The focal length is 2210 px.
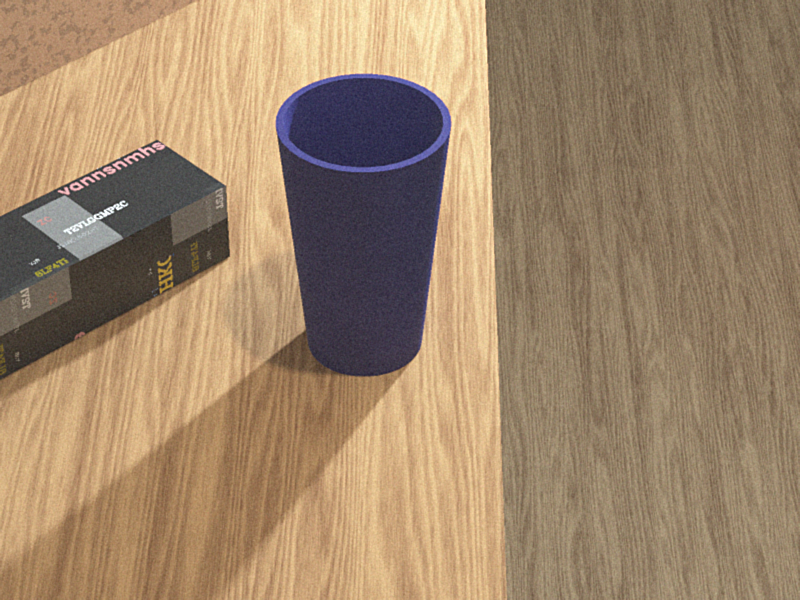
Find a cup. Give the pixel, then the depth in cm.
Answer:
[364,214], 80.6 cm

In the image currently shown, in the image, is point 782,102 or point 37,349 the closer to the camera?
point 37,349

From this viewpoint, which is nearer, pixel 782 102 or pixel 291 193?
pixel 291 193

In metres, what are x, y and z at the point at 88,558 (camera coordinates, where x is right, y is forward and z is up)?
(-0.111, 0.786, -0.092)

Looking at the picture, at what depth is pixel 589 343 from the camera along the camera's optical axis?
2345 mm

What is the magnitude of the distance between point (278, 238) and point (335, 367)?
9.1cm

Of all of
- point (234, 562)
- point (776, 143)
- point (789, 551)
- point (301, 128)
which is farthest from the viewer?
point (776, 143)

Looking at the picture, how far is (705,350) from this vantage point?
233.7 cm

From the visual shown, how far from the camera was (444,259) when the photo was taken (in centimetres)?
92.4

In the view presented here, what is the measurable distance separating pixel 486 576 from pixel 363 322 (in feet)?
0.387

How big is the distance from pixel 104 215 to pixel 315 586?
0.193 meters

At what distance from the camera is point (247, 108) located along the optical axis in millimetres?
1011

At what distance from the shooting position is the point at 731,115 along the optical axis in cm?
268.5

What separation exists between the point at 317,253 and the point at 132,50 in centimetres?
26.3

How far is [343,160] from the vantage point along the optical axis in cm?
85.8

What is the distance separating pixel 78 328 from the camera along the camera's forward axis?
34.58 inches

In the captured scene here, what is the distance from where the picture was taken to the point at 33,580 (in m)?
0.778

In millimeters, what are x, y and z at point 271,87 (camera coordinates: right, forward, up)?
(-60, 1025, 98)
